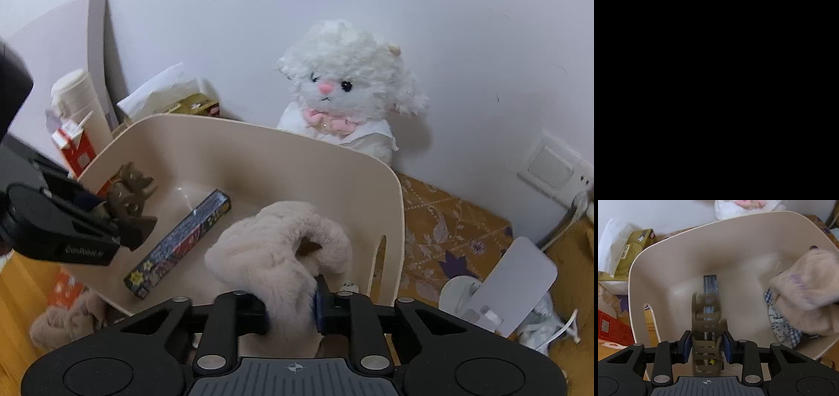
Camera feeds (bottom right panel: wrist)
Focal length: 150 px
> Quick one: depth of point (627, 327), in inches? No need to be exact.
Roughly 9 inches from the viewpoint.
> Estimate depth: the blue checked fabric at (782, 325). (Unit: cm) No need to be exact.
The blue checked fabric at (782, 325) sits about 23 centimetres away.
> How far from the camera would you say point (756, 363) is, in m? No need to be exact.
The depth is 0.07 metres.
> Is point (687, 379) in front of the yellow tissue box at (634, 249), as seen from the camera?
Yes
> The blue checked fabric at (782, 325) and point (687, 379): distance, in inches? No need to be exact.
Just about 8 inches.
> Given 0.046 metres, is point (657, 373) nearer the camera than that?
No
